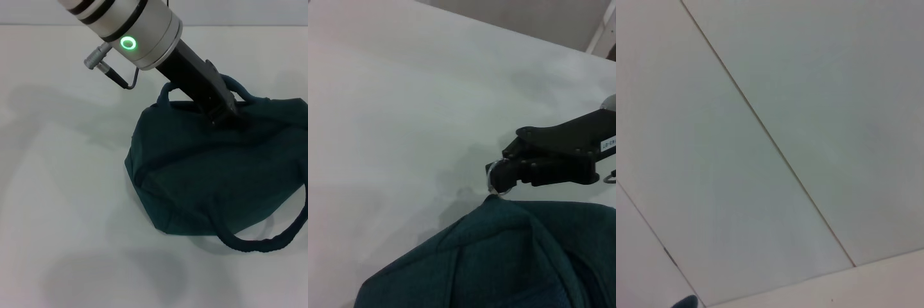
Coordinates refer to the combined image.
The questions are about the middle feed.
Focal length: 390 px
Input: camera to the white table near 366,115 distance pls
Measure in mm.
Output: 455 millimetres
Input: Would the point at 347,64 be more than 1000 millimetres from the camera in this shot?
Output: no
Input: Tell me the distance from the viewpoint to the point at 453,164. Measure in mm.
Output: 434 millimetres
Input: Compute the depth of the point at 410,17 in camera coordinates. Measure in mm.
Output: 605 millimetres
